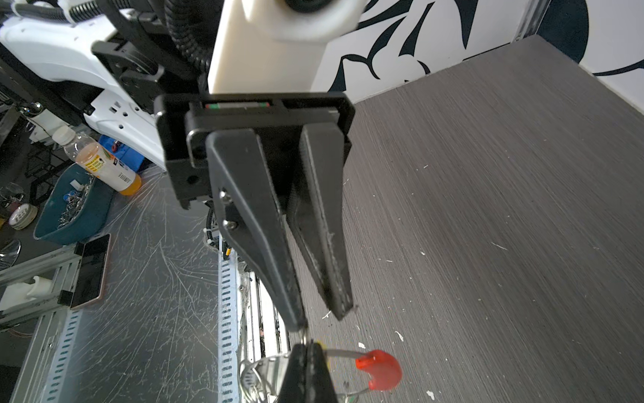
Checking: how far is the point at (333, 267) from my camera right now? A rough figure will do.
11 cm
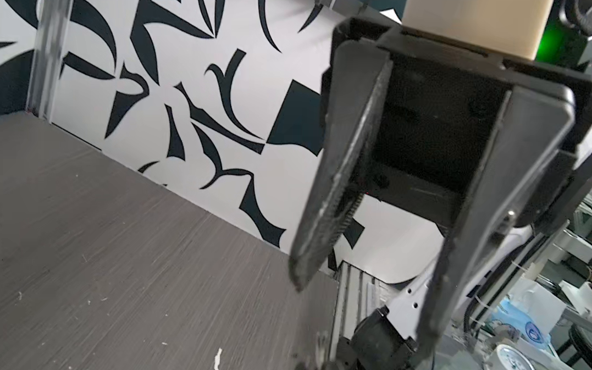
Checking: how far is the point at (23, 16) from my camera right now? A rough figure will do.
70 cm
